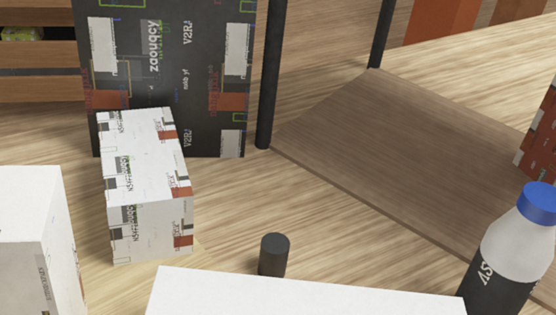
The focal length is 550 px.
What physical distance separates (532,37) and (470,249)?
550 mm

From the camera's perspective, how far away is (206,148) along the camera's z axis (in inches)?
23.15

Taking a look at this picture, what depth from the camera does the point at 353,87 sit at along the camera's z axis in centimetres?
73.0

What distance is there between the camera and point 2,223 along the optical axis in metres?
0.300

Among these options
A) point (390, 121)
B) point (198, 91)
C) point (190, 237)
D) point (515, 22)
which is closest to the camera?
point (190, 237)

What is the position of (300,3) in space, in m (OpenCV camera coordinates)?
(0.115, -0.785, 2.819)

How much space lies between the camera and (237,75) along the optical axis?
535 millimetres

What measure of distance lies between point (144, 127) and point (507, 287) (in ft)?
1.084

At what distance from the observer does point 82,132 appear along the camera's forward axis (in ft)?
1.998

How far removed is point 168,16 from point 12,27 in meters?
1.512

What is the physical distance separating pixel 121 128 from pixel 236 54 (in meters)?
0.126

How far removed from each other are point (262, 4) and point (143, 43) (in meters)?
2.359

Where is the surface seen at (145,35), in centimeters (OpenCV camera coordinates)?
(-11.9, -11.0, 49.7)

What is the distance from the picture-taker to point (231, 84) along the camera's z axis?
541 millimetres

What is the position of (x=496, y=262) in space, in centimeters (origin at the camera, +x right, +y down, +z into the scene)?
(15.5, 7.5, 39.1)

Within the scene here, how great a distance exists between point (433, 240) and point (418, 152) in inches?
5.28

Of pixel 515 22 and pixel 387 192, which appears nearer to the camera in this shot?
pixel 387 192

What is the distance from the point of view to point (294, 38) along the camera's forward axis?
2517 millimetres

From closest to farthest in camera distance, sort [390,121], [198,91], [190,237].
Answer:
[190,237]
[198,91]
[390,121]

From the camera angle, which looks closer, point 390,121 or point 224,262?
point 224,262

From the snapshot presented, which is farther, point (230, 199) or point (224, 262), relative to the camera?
point (230, 199)

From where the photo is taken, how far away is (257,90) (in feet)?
2.334

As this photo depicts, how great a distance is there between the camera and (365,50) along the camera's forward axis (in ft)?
8.189
